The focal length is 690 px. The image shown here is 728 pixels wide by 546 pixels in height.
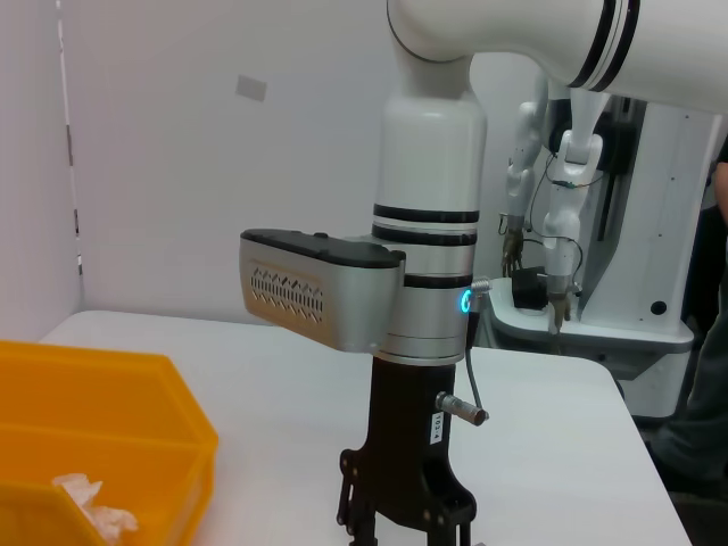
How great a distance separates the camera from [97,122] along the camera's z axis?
73.3 cm

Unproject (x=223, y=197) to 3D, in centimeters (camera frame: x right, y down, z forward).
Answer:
(-14.3, -8.5, 74.8)

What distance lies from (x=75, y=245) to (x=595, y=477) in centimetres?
58.4

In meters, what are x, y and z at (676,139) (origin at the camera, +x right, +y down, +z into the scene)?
(0.823, -0.352, 1.801)

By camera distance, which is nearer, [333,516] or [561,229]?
[333,516]

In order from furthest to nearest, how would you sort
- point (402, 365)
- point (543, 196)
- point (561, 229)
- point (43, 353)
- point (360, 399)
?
point (543, 196) → point (561, 229) → point (360, 399) → point (43, 353) → point (402, 365)

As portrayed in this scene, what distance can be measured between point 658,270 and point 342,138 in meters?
1.48

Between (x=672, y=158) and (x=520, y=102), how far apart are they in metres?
0.69

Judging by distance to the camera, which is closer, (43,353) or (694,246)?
(43,353)

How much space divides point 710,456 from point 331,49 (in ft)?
4.37

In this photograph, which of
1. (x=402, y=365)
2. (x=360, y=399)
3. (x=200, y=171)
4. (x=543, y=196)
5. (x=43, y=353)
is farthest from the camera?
(x=543, y=196)

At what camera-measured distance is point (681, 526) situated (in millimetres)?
504

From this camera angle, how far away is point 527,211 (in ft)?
7.43

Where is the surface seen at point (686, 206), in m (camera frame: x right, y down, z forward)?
(0.875, -0.185, 1.856)

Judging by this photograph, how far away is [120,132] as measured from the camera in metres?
0.73

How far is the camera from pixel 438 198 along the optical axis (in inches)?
13.39

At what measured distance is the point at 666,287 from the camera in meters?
1.94

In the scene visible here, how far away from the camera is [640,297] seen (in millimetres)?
1957

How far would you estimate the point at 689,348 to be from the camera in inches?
77.50

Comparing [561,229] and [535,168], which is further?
[535,168]

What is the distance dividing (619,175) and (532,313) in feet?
1.51

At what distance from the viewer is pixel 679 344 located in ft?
6.41

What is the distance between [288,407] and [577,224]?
4.372 ft
